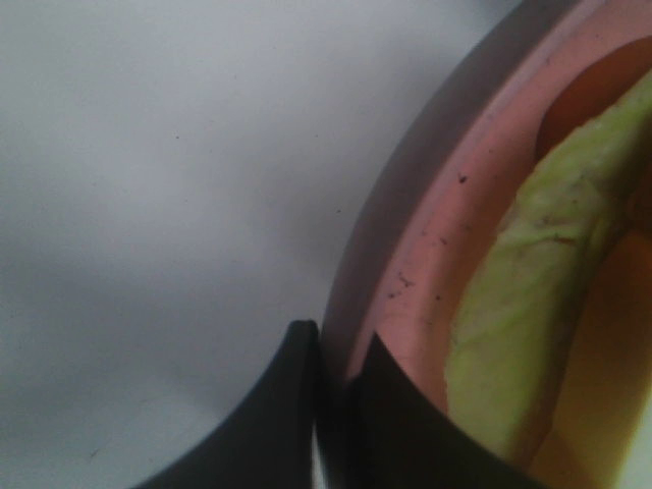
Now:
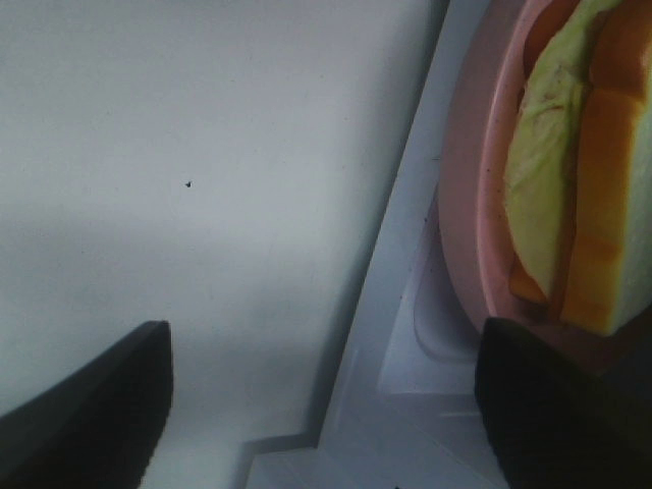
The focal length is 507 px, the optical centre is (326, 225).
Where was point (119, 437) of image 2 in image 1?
on the gripper
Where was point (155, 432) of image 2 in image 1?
on the gripper
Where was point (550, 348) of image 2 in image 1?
on the gripper
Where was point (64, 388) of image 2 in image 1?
on the gripper
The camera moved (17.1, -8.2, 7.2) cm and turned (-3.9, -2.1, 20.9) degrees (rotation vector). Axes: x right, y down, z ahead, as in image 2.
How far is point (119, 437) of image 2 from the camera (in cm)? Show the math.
In image 1: it moves with the camera, so can't triangulate
Estimated depth: about 9.1 cm
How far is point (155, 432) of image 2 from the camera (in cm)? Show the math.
In image 1: it moves with the camera, so can't triangulate
Estimated depth: about 10.8 cm
